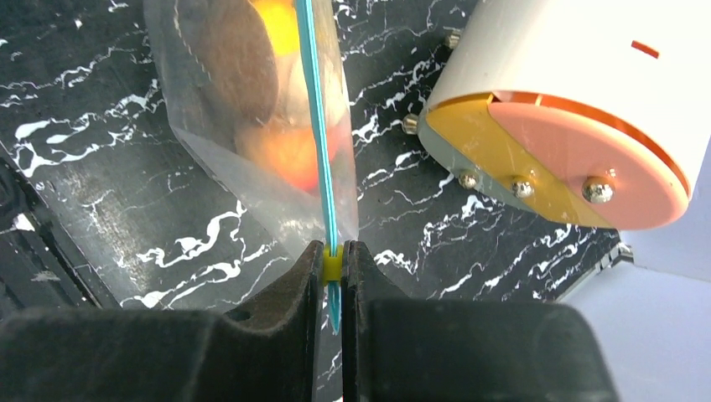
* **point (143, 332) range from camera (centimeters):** 3
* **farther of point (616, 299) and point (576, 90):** point (616, 299)
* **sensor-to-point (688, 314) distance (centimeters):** 55
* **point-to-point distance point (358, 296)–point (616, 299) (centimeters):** 72
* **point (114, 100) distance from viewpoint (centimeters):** 32
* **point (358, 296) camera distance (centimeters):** 9
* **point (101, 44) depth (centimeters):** 31
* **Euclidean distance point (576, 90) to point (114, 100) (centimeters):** 37
